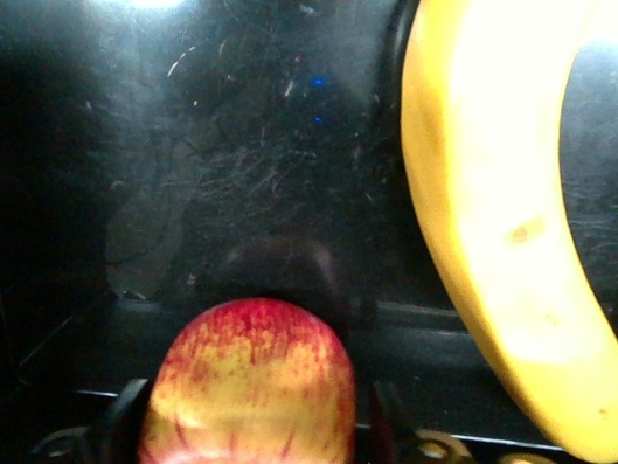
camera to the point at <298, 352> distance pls 142 mm
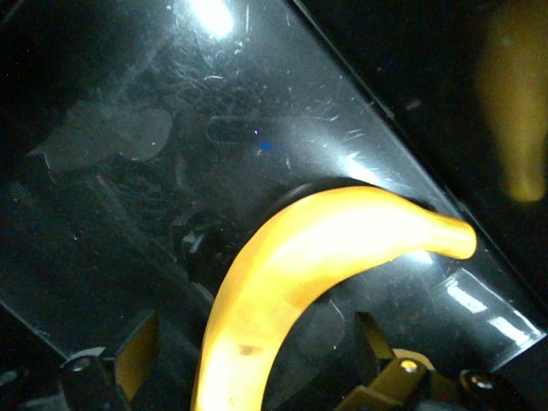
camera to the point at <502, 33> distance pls 130 mm
